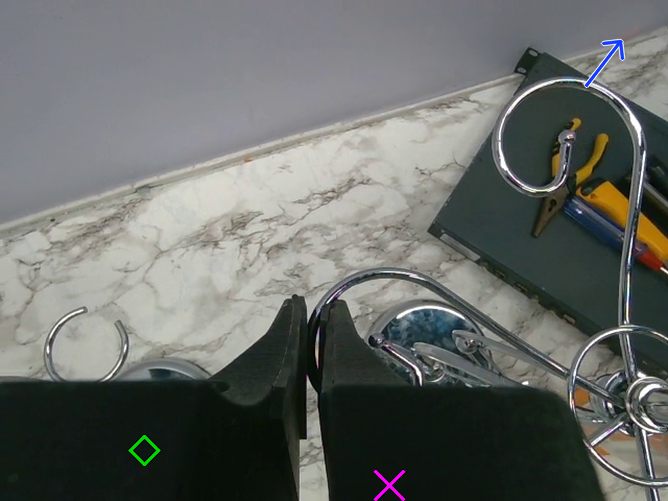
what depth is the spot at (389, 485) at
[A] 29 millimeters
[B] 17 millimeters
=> [A]
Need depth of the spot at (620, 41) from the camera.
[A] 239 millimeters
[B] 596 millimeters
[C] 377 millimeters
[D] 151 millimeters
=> [B]
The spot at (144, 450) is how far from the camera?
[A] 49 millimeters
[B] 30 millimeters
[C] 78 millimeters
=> [B]
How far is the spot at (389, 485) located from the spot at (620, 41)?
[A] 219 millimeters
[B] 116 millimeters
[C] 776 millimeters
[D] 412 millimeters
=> [C]
